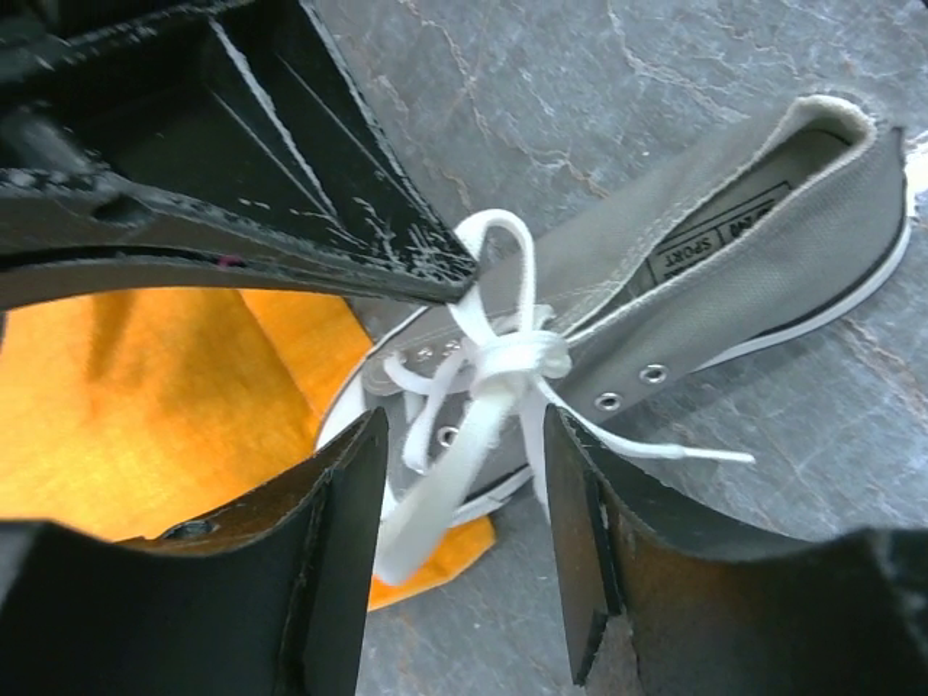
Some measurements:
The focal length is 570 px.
<question>Suppose the shoe gets towed away from the knot. Which side of the shoe is at the back, right or left?
A. left
B. right</question>
<answer>A.</answer>
<question>Suppose the robot is aiming for the knot but is positioned above the shoe by mistake. To fix this, should it move left or right?
A. left
B. right</question>
<answer>A.</answer>
